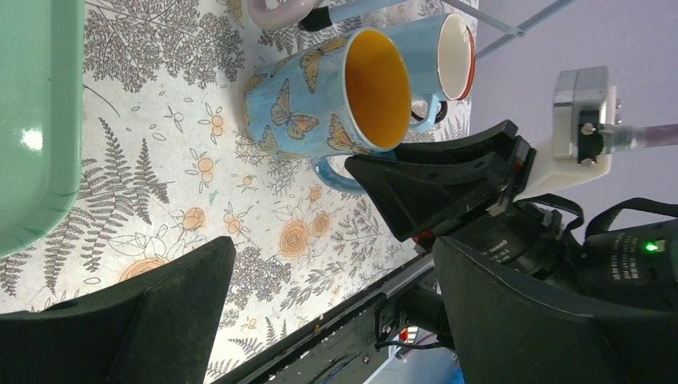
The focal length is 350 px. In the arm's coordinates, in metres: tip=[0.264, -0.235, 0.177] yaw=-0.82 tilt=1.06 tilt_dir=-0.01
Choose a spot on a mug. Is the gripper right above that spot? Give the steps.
Mug: at (328, 102)
Spot straight below the gripper: (162, 194)
Offset right in the picture ≈ 0.064 m
Offset up in the picture ≈ 0.064 m
Picture right, in the arm's axes = (cos(yaw), sin(yaw)) = (cos(-0.82), sin(-0.82)) = (0.682, -0.731)
Picture up, in the arm's axes = (-sin(yaw), cos(yaw)) = (0.731, 0.682)
Move = offset right × picture right + offset up × picture up = 0.064 × (0.682, -0.731) + 0.064 × (0.731, 0.682) = (0.090, -0.003) m
Goal = tip + move = (0.264, -0.235) + (0.090, -0.003) = (0.354, -0.238) m
Distance to move = √(0.090² + (-0.003)²) = 0.090 m
Lined up (within 0.02 m)? 0.090 ≥ 0.02, so no
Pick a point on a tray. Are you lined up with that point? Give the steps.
Tray: at (41, 23)
Spot straight below the gripper: (162, 194)
Offset right in the picture ≈ -0.057 m
Offset up in the picture ≈ 0.103 m
Picture right, in the arm's axes = (cos(yaw), sin(yaw)) = (cos(-0.82), sin(-0.82)) = (0.682, -0.731)
Picture up, in the arm's axes = (-sin(yaw), cos(yaw)) = (0.731, 0.682)
Move = offset right × picture right + offset up × picture up = -0.057 × (0.682, -0.731) + 0.103 × (0.731, 0.682) = (0.036, 0.112) m
Goal = tip + move = (0.264, -0.235) + (0.036, 0.112) = (0.300, -0.123) m
Distance to move = √(0.036² + 0.112²) = 0.118 m
Lined up (within 0.02 m)? 0.118 ≥ 0.02, so no
